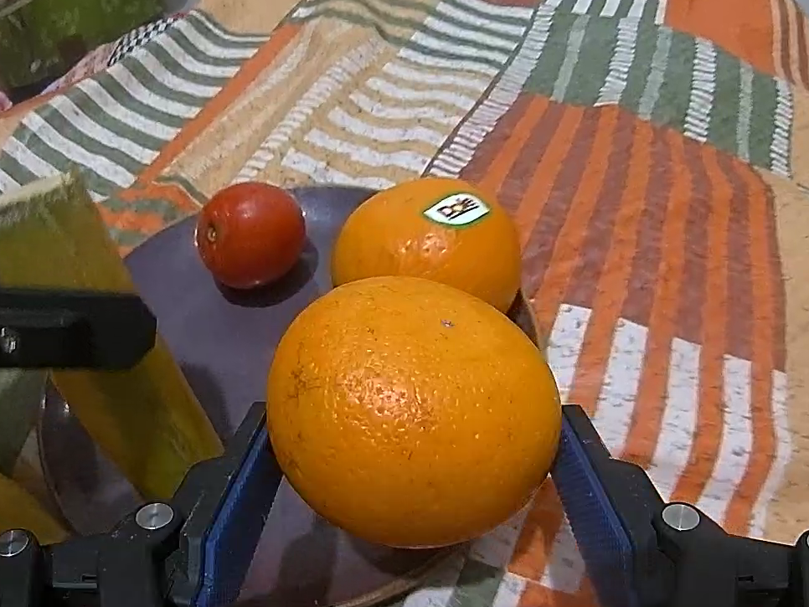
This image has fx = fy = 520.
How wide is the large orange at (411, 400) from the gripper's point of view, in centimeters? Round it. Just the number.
6
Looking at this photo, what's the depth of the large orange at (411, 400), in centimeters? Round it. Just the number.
8
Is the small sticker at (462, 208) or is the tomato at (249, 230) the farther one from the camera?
tomato
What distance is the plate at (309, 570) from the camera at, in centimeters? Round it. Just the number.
13
